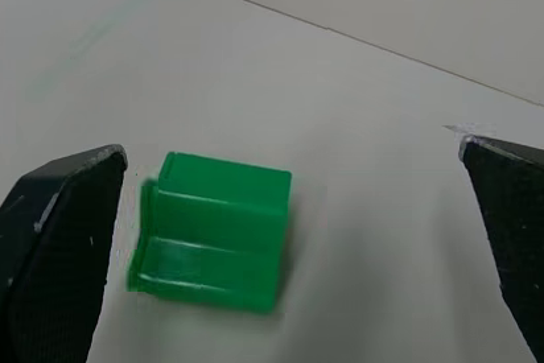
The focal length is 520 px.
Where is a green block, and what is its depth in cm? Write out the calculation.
Position in the image: (210, 232)
Edges: (140, 220), (286, 244)
Apparent size = sqrt((286 - 140)^2 + (244 - 220)^2) = 148 px
Physical size ≈ 3.2 cm
Distance from the camera = focal length * physical size / apparent size = 520 * 3.2 / 148 = 11.2 cm
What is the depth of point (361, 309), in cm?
11.4
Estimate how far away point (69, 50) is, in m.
0.168
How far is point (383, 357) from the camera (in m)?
0.107
